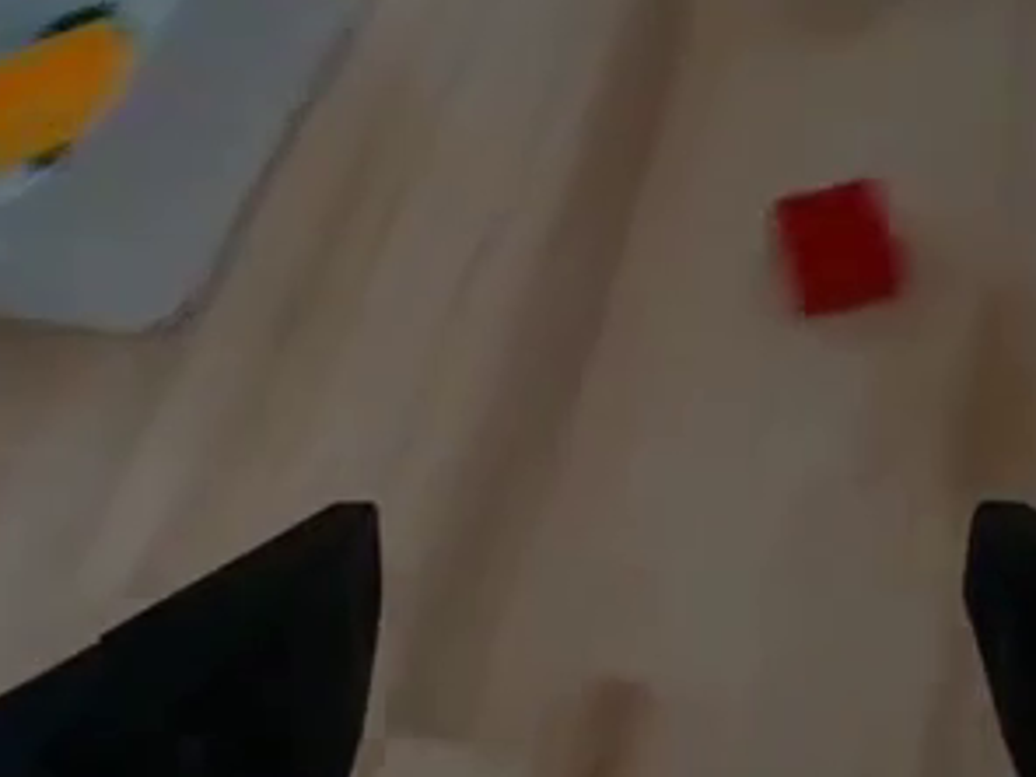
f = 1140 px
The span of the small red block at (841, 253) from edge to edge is 3.1 centimeters.
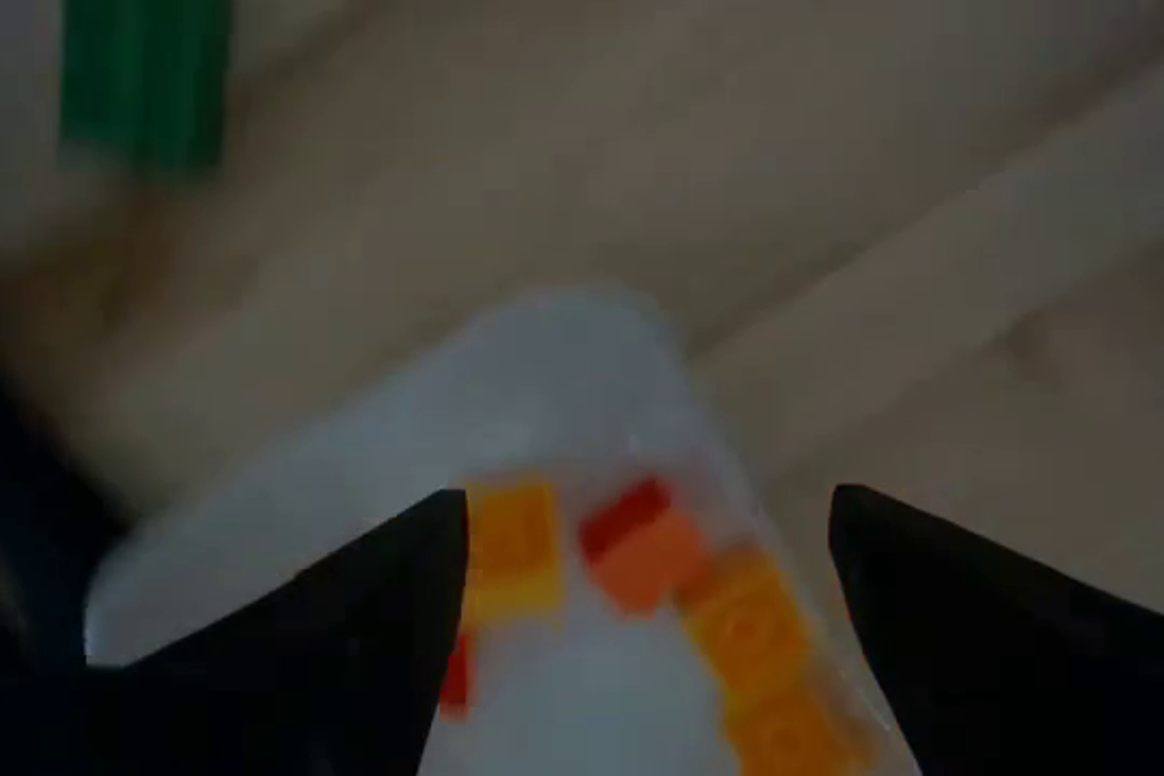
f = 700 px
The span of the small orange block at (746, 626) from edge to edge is 2.8 centimeters.
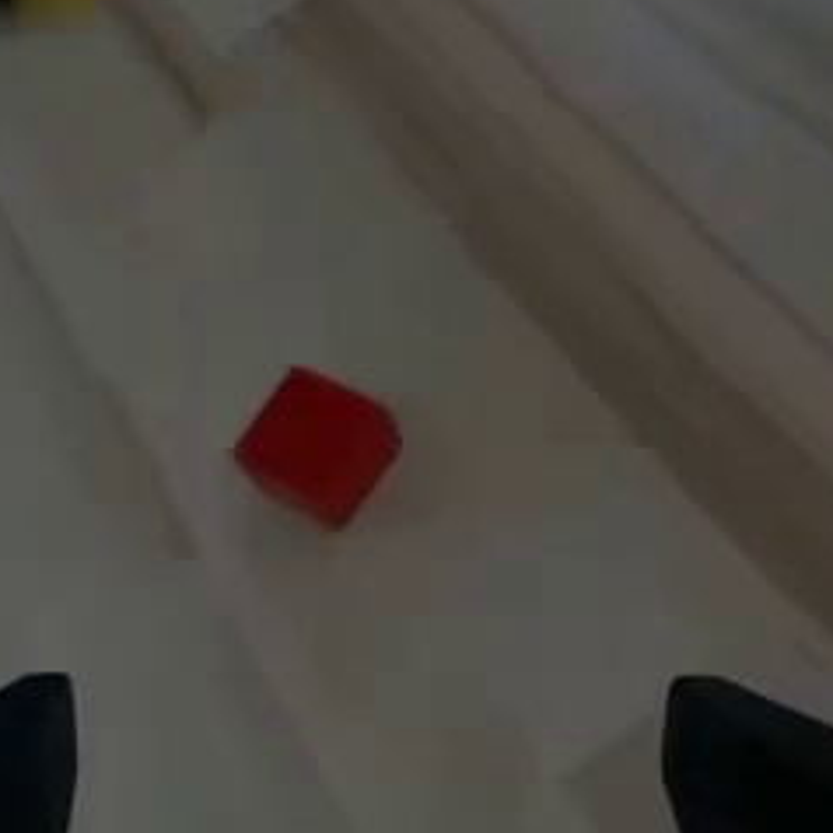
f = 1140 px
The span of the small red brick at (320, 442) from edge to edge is 3.5 centimeters.
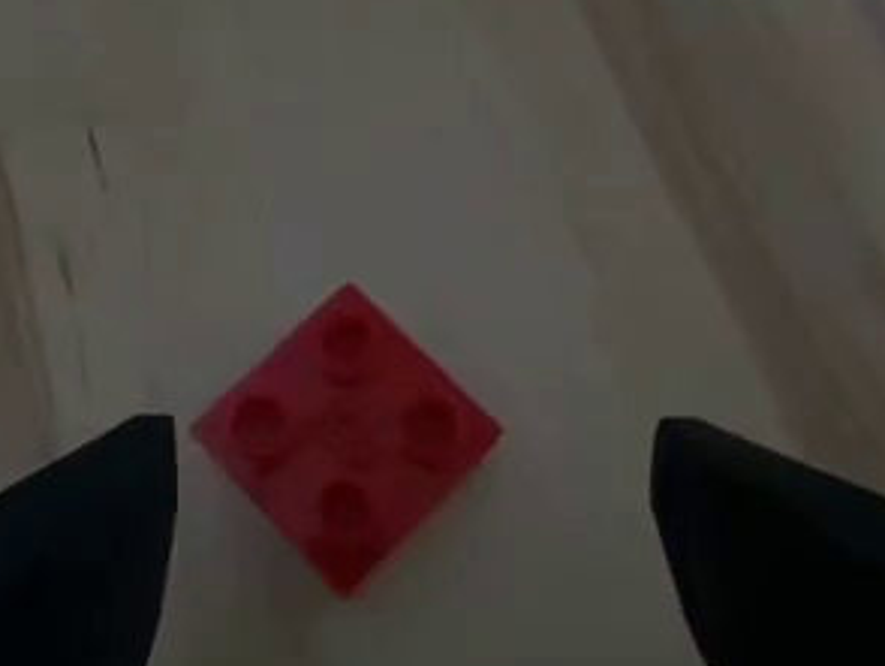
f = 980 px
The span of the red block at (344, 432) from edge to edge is 3.1 centimeters.
